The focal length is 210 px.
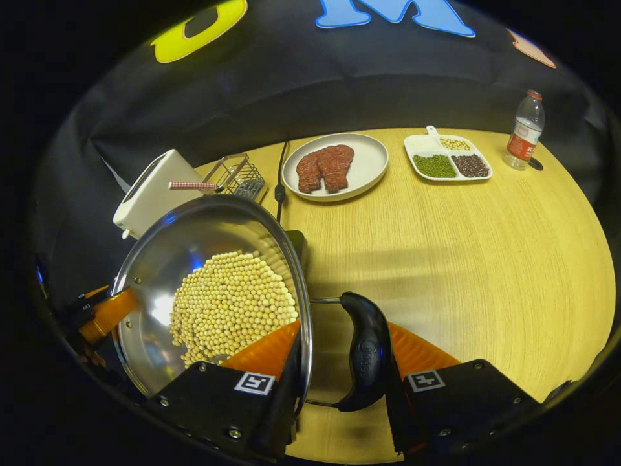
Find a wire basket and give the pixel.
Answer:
[235,175]

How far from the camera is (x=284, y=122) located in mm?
453

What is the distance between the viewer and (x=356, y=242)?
0.943ft

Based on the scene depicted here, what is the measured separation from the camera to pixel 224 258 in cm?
22.2

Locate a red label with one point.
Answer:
(521, 150)

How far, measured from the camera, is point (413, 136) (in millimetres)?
362

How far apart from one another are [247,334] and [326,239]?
0.625ft

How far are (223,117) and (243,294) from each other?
0.498 metres

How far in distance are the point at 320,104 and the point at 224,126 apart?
258mm

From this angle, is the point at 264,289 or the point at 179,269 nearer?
the point at 264,289

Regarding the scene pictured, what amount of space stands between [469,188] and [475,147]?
13.5cm

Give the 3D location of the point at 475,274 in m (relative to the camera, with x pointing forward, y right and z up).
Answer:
(0.195, 0.206, -0.059)

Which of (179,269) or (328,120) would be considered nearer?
(179,269)

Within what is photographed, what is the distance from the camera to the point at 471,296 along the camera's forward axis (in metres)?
0.183

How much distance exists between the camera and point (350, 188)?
34.4 centimetres

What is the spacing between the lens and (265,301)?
17.9 centimetres

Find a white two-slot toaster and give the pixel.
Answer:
[147, 191]

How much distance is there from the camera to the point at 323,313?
23.9cm

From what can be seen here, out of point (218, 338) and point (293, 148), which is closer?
point (218, 338)

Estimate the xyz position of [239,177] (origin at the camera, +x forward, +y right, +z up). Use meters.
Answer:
(0.415, -0.154, 0.135)

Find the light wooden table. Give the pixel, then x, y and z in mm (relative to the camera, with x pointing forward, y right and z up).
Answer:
[470,245], at (219, 214, -18)
